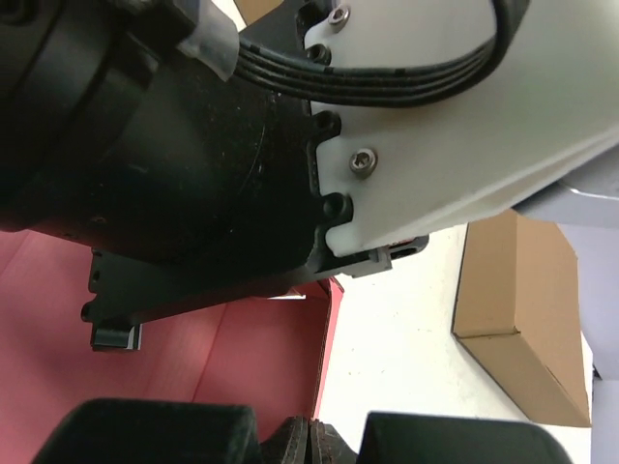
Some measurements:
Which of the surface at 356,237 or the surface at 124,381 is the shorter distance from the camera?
Should be the surface at 356,237.

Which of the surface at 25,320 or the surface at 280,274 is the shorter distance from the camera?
Should be the surface at 280,274.

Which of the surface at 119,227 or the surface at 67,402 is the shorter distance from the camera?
Should be the surface at 119,227.

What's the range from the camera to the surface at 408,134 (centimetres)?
7.5 cm from the camera.

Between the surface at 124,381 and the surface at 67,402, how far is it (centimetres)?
About 2.2 cm, straight-line.

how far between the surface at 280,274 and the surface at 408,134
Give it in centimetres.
Roughly 4.0 cm.

